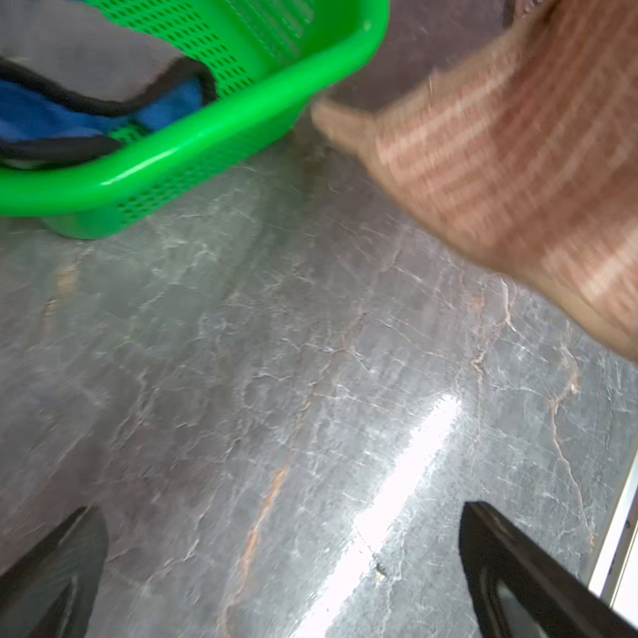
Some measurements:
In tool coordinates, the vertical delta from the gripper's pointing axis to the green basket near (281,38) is 13.3 centimetres up.
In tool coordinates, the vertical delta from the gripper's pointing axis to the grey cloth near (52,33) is 11.9 centimetres up.
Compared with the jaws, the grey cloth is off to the left.
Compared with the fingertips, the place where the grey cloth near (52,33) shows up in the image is higher.
